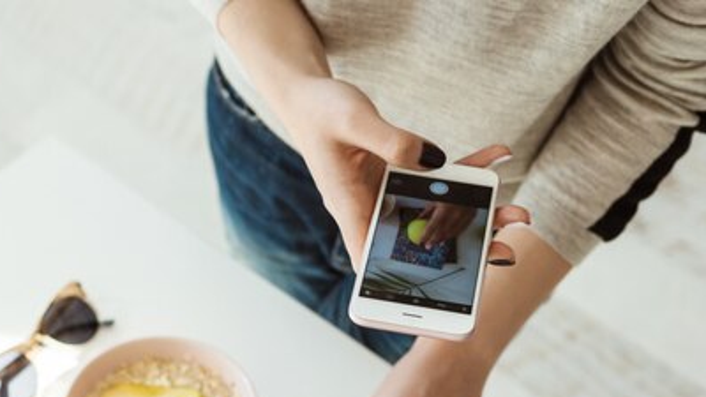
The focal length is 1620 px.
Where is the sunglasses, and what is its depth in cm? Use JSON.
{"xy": [18, 360], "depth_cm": 112.8}
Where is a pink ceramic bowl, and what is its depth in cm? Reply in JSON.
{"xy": [166, 353], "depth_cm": 111.4}
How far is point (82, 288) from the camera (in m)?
1.174
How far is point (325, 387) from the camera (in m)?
1.130
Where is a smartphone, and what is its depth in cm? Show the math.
Pixel: (426, 253)
Edge pixels: (398, 330), (458, 166)
Size in pixels = √((458 - 398)² + (330 - 166)²) = 175 px
True size ≈ 10.5 cm
Distance = focal length · true size / size in pixels = 1620 · 10.5 / 175 = 97.2 cm
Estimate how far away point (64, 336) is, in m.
1.147
